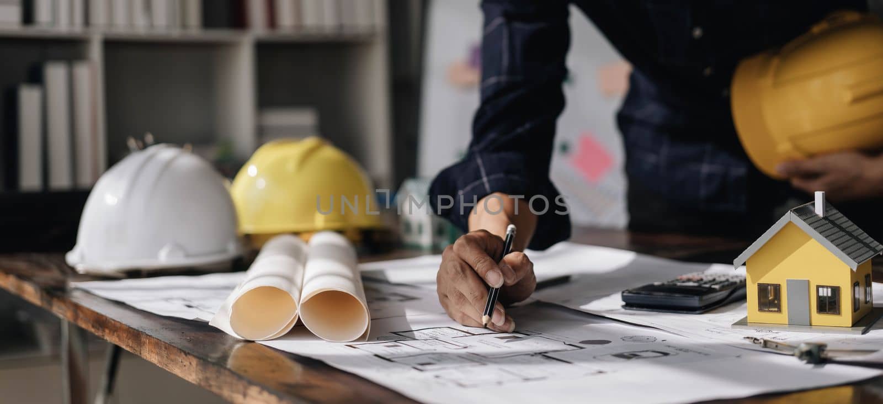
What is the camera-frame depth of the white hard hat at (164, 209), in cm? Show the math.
Edges: (67, 253), (240, 253)
Real size across the line of sight ≈ 23.4 cm
Apparent size = 240 - 67 = 173 px
Focal length ≈ 800 px
Distance = focal length · real size / apparent size = 800 · 23.4 / 173 = 108.2 cm
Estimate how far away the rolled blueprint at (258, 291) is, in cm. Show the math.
Edges: (305, 243), (237, 338)
Real size across the line of sight ≈ 9.9 cm
Apparent size = √((305 - 237)² + (338 - 243)²) = 117 px
Distance = focal length · real size / apparent size = 800 · 9.9 / 117 = 67.7 cm
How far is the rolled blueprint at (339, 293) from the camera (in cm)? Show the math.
Edges: (333, 231), (333, 342)
Real size across the line of sight ≈ 9.4 cm
Apparent size = 342 - 231 = 111 px
Distance = focal length · real size / apparent size = 800 · 9.4 / 111 = 67.7 cm
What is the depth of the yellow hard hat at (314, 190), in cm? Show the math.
Edges: (229, 190), (374, 190)
Real size across the line of sight ≈ 23.5 cm
Apparent size = 374 - 229 = 145 px
Distance = focal length · real size / apparent size = 800 · 23.5 / 145 = 129.7 cm
